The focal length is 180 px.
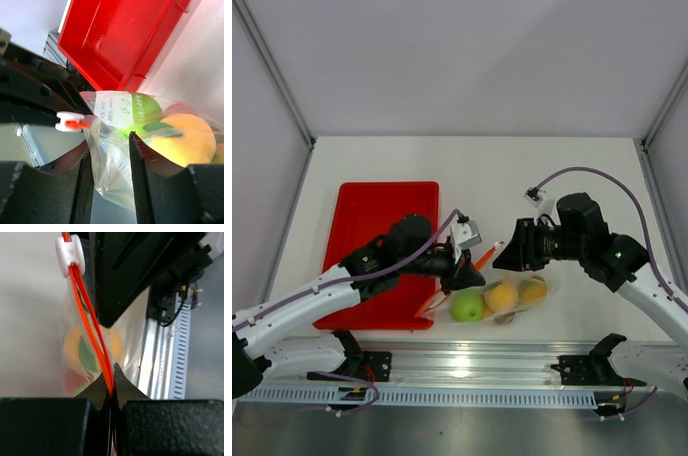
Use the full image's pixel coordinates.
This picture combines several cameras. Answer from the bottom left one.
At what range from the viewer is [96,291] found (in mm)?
126

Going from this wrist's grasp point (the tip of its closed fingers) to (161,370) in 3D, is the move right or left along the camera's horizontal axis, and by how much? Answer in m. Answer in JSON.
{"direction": "right", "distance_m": 0.108}

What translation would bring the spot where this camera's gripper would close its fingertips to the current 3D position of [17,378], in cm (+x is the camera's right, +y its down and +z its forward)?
(-16.5, 4.1, 16.9)

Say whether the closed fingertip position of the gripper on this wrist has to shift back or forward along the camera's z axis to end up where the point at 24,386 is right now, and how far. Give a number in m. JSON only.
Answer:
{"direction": "forward", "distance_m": 0.167}

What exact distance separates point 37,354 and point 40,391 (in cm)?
6.7

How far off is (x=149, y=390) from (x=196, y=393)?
0.376ft

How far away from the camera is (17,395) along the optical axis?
0.31m

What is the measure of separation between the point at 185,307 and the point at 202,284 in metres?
0.11

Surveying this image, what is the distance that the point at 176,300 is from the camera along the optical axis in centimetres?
45.4

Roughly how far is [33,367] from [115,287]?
0.865 ft

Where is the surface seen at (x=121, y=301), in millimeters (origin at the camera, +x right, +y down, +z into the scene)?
(7, -31, 133)

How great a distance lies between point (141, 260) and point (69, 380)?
10.74 inches

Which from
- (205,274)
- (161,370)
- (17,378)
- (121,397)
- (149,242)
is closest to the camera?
(121,397)

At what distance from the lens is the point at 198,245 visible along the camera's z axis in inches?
12.81

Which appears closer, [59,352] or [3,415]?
[3,415]

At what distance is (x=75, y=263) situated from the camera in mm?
88

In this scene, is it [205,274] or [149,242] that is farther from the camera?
[205,274]

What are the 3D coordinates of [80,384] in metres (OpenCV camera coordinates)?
(-0.058, 0.076, 0.342)

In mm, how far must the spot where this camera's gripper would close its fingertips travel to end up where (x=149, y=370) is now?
255

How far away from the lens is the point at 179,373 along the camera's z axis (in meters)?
0.40

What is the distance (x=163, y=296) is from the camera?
1.431 ft

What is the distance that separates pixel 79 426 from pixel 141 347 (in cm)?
37.5

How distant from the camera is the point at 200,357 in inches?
16.98

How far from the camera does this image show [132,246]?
4.23 inches

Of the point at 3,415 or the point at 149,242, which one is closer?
the point at 3,415

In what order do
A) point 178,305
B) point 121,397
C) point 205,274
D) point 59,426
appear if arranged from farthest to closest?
point 205,274
point 178,305
point 121,397
point 59,426

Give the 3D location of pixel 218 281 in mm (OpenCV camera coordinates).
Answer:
(315, -183, 529)
